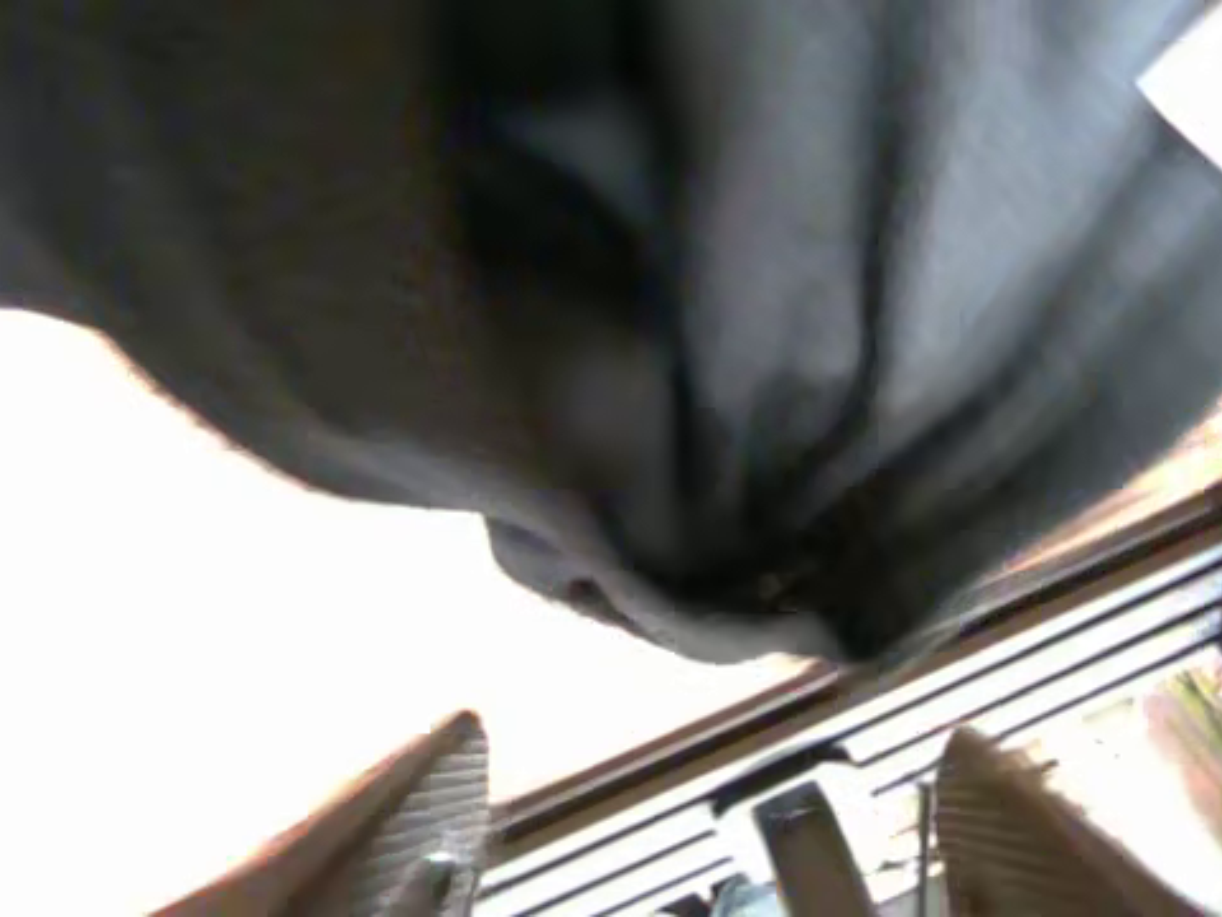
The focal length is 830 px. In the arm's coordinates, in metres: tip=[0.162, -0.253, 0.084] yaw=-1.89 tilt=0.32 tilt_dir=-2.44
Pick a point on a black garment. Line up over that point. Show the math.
Black garment: pixel (355, 227)
Spot straight below the gripper: (610, 429)
Offset right in the image ≈ -0.034 m
Offset up in the image ≈ 0.042 m
Image right, in the arm's axes = (cos(yaw), sin(yaw)) = (cos(-1.89), sin(-1.89)) = (-0.314, -0.949)
Image up, in the arm's axes = (-sin(yaw), cos(yaw)) = (0.949, -0.314)
Move = offset right × image right + offset up × image up = -0.034 × (-0.314, -0.949) + 0.042 × (0.949, -0.314) = (0.051, 0.019) m
New position = tip + move = (0.162, -0.253) + (0.051, 0.019) = (0.213, -0.234) m
Length of the move = √(0.051² + 0.019²) = 0.054 m
Lined up before the move (within 0.02 m)? 0.054 ≥ 0.02, so no
